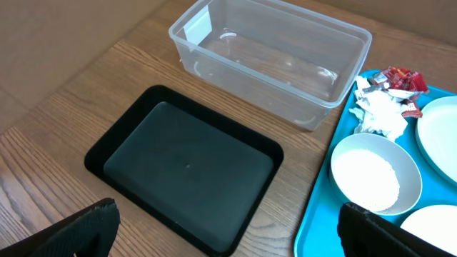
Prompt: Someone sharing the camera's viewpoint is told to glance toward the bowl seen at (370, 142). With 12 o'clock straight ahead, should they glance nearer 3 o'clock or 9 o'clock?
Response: 3 o'clock

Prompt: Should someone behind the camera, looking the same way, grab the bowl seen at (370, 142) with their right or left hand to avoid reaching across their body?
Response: Right

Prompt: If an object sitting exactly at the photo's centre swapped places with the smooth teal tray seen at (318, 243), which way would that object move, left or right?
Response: Right

